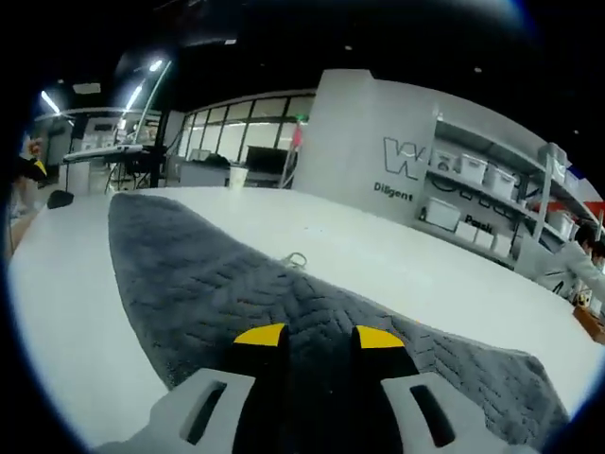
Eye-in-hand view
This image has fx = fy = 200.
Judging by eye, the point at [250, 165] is 329 cm from the camera.
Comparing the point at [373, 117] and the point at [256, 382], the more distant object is the point at [373, 117].
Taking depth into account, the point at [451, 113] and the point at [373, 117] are 109 cm apart.
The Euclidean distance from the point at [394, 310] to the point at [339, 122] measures 274 cm.
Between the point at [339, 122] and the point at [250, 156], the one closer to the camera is the point at [339, 122].
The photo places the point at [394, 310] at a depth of 20 cm.
